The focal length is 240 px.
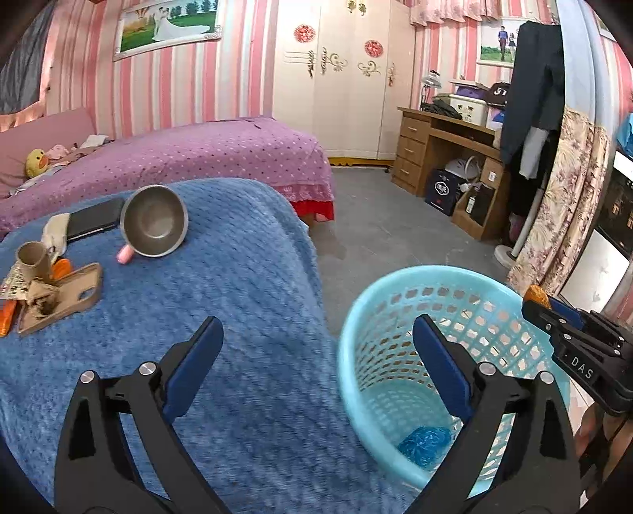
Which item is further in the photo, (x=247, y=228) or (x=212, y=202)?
(x=212, y=202)

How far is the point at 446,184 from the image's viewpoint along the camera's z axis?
5.359 ft

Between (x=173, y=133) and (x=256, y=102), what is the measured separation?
4.312 ft

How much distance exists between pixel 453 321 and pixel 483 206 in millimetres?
1432

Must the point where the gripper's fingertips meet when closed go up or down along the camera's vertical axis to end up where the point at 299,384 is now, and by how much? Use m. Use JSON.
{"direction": "down", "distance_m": 0.052}

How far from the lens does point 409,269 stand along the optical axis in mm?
249

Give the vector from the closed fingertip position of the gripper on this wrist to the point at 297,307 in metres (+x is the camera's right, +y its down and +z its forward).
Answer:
(-0.016, 0.013, 0.075)

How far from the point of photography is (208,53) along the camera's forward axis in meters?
1.826

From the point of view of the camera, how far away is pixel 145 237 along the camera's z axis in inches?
9.87

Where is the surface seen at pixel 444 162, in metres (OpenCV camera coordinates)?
(1.077, -0.747, 1.760)

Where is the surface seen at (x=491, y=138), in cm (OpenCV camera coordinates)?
(116.0, -74.7, 118.7)

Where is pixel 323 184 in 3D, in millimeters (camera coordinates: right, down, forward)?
(30, -286, 1017)

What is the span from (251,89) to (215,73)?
487 mm

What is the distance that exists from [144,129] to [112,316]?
2.976 meters

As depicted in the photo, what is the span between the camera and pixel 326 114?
2161mm

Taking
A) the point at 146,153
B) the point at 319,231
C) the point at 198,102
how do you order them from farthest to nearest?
the point at 198,102, the point at 319,231, the point at 146,153

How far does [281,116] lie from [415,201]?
143.7 centimetres

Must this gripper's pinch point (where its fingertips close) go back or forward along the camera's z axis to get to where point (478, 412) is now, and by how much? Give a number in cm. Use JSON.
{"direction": "back", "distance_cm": 8.6}

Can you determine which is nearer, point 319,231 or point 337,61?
point 319,231

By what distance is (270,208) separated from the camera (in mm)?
385

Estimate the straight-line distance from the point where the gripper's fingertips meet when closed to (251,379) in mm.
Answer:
65

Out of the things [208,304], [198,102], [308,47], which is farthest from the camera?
[198,102]

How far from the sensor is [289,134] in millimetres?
1034

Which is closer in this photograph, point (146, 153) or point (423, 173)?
point (146, 153)

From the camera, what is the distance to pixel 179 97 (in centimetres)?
201.0

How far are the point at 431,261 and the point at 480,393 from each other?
1.222m

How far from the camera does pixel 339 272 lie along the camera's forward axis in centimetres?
103.1
